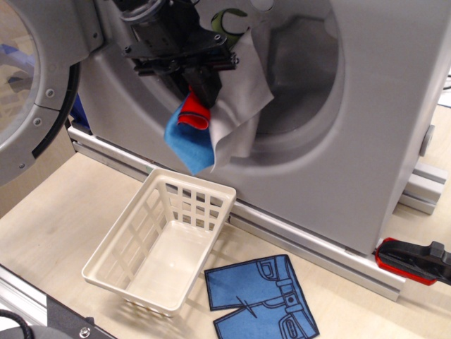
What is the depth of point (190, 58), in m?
0.35
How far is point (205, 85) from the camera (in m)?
0.36
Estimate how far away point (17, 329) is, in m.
0.26
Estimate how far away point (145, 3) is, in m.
0.30
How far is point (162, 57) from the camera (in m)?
0.35
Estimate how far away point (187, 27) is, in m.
0.34
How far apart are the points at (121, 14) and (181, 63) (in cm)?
6.5
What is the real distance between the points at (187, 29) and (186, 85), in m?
0.06
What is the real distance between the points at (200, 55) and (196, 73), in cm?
1.4
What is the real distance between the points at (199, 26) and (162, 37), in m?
0.04
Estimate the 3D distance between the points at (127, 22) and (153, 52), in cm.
4.0
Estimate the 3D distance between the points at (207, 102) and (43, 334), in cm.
22.5
